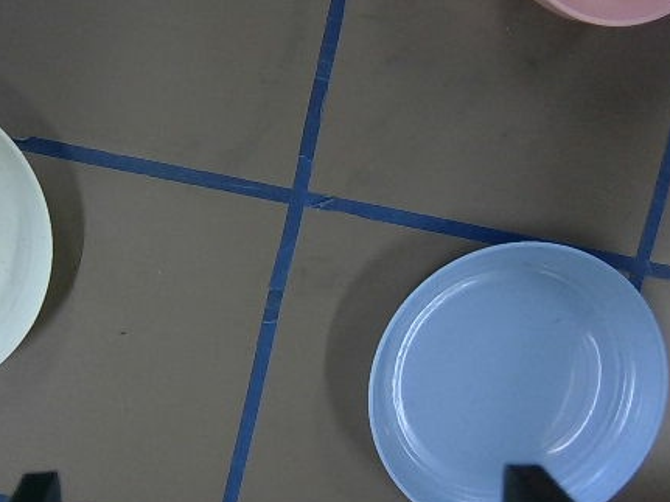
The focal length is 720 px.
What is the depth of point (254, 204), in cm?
46.9
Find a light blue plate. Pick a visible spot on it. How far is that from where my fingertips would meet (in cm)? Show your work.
Where the fingertips would meet: pixel (278, 489), depth ≈ 16.0 cm
Light blue plate: pixel (516, 386), depth ≈ 49.1 cm
Forward = object depth - fingertip depth = 49.1 - 16.0 = 33.1 cm
Right of the fingertips ≈ 18.5 cm
Down from the fingertips ≈ 5.4 cm
Distance = √(forward² + right² + down²) = √(33.1² + 18.5² + 5.4²) = 38.3 cm
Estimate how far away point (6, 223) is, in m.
0.46
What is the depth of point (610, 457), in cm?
48.9
